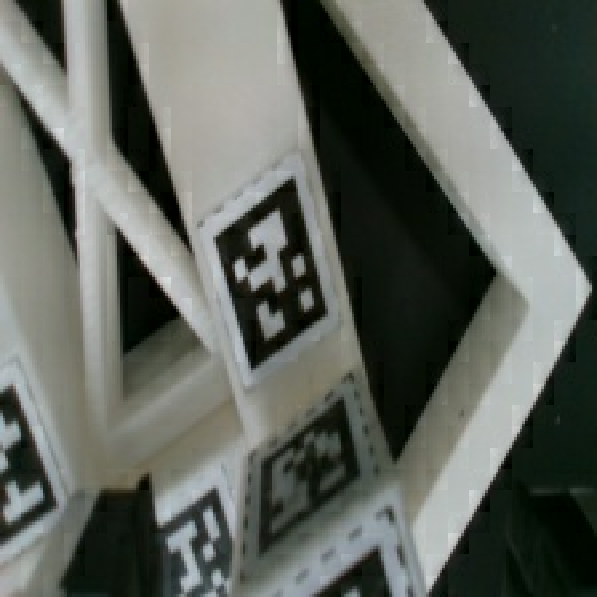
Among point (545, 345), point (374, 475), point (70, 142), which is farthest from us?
point (545, 345)

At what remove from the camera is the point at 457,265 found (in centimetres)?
20.6

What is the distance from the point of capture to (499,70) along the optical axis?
0.19m

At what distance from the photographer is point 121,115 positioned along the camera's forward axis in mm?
184

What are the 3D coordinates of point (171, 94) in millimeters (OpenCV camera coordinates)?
(-28, -24, 89)

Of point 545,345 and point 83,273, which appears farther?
point 545,345

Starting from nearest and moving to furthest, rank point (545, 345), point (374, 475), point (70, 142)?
point (374, 475), point (70, 142), point (545, 345)

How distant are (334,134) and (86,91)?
115 mm

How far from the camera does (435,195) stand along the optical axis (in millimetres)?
199

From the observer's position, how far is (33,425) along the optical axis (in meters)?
0.10

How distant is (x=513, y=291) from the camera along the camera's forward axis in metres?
0.19

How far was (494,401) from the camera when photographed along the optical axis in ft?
0.61

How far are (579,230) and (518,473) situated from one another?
0.254 feet

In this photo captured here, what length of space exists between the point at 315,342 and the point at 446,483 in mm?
116

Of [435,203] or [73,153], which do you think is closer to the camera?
[73,153]

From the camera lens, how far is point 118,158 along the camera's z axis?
0.339 ft

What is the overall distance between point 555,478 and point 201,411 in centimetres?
20.8

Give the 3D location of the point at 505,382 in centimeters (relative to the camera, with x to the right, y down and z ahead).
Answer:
(8.8, 2.2, 18.4)

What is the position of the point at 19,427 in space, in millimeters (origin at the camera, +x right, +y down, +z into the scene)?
(-66, 18, 99)

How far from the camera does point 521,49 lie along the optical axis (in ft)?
0.63

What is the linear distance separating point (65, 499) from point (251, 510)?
51mm

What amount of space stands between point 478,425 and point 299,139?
0.434 ft
